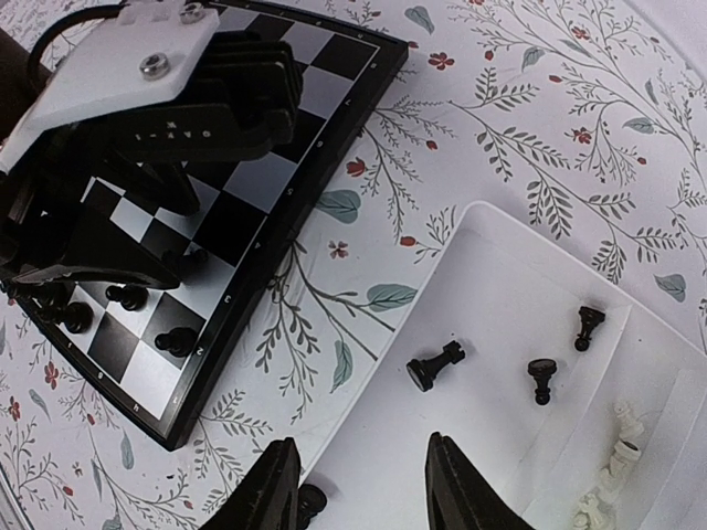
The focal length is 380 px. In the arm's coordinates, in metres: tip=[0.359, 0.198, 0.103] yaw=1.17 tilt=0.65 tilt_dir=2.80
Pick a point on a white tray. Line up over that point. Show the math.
White tray: pixel (504, 293)
Spot straight below the gripper: (368, 401)
Gap right in the image: about 0.074 m
Gap up in the image: about 0.053 m
Image right, in the arm's axes = (cos(yaw), sin(yaw)) = (cos(1.17), sin(1.17)) = (0.390, 0.921)
Image up, in the arm's axes = (-sin(yaw), cos(yaw)) = (-0.921, 0.390)
Move = gap right * image right + gap up * image up = 0.074 * (0.390, 0.921) + 0.053 * (-0.921, 0.390) = (-0.020, 0.089) m
Goal = tip + move = (0.359, 0.198) + (-0.020, 0.089) = (0.339, 0.287) m
Distance to move = sqrt((-0.020)^2 + 0.089^2) = 0.091 m
Lined up before moving (within 0.02 m)? 0.091 >= 0.02, so no
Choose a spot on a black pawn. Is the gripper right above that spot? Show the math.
Black pawn: pixel (423, 372)
Spot straight below the gripper: (368, 401)
Gap right in the image: about 0.027 m
Gap up in the image: about 0.016 m
Image right, in the arm's axes = (cos(yaw), sin(yaw)) = (cos(1.17), sin(1.17)) = (0.390, 0.921)
Image up, in the arm's axes = (-sin(yaw), cos(yaw)) = (-0.921, 0.390)
Move = gap right * image right + gap up * image up = 0.027 * (0.390, 0.921) + 0.016 * (-0.921, 0.390) = (-0.004, 0.031) m
Goal = tip + move = (0.359, 0.198) + (-0.004, 0.031) = (0.355, 0.229) m
Distance to move = sqrt((-0.004)^2 + 0.031^2) = 0.031 m
Lined up (within 0.02 m)? 0.031 >= 0.02, so no
